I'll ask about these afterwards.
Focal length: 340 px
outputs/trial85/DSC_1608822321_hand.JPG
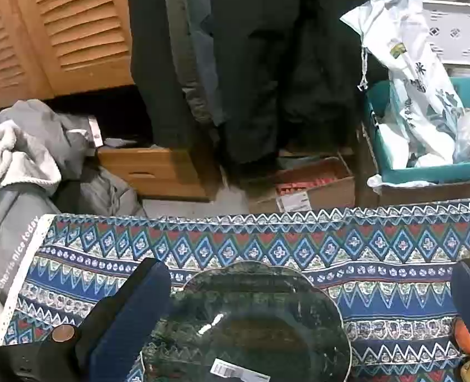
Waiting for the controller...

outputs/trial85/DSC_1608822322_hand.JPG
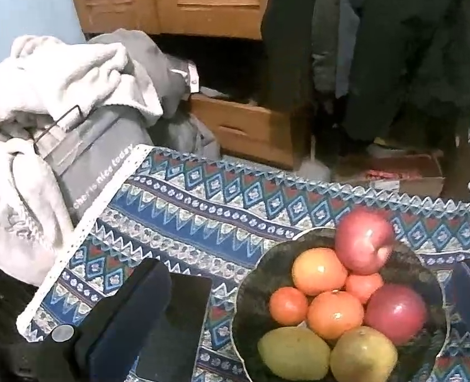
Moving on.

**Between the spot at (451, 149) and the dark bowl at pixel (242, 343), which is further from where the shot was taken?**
the spot at (451, 149)

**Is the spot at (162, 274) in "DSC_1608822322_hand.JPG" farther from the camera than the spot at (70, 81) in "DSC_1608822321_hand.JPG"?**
no

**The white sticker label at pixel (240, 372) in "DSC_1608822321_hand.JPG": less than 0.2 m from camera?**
no

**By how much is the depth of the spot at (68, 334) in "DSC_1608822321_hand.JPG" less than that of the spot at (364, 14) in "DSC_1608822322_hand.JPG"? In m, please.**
0.411 m

